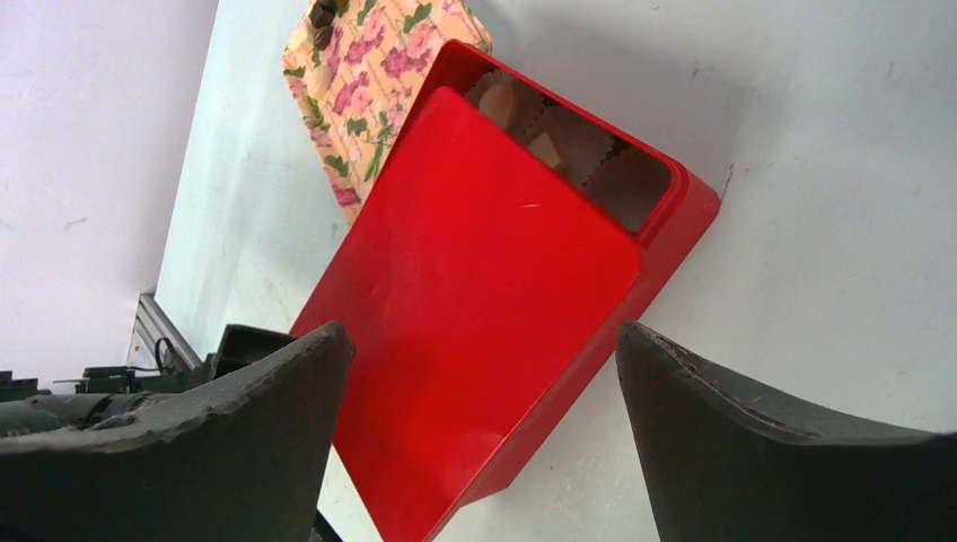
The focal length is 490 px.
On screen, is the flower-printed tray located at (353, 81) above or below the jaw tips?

above

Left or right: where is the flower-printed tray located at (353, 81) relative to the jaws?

left

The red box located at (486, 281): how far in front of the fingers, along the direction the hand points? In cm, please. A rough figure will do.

9 centimetres

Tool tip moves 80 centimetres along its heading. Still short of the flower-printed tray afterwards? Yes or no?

no

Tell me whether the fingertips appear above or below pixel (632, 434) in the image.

above

